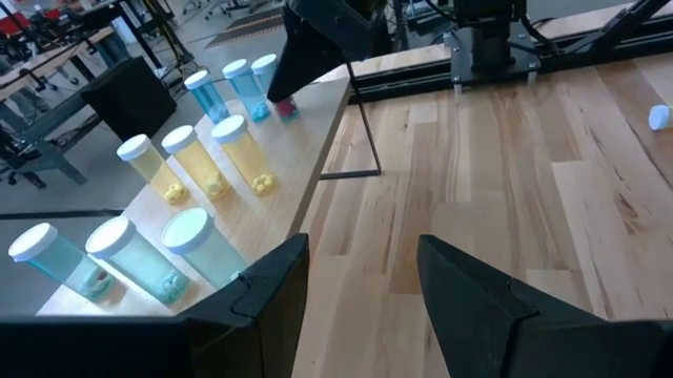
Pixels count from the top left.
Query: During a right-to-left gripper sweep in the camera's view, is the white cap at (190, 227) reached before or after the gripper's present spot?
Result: after
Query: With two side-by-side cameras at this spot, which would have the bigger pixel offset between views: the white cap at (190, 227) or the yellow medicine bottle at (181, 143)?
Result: the white cap
